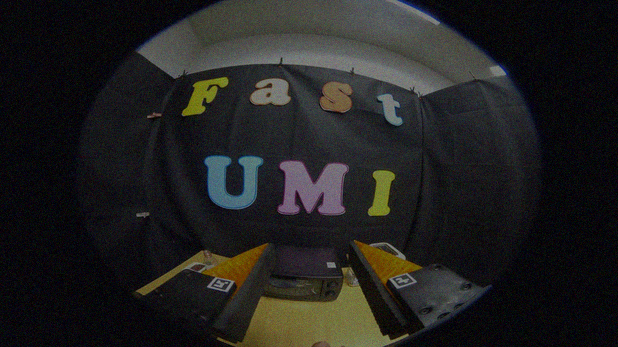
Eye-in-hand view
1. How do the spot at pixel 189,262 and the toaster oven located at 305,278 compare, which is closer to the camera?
The toaster oven located at 305,278 is in front.
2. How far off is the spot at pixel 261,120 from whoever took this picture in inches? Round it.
That's 33 inches.
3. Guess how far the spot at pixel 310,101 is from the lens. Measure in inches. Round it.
Roughly 35 inches from the viewpoint.
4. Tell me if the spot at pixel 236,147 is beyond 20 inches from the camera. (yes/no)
Yes
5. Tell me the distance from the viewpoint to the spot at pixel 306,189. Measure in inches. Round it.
33 inches.
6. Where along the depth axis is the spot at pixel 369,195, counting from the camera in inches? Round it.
I'd estimate 35 inches.
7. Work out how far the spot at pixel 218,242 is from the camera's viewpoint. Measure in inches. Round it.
It's about 30 inches away.
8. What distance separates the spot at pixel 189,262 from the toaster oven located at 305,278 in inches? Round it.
Straight line: 27 inches.
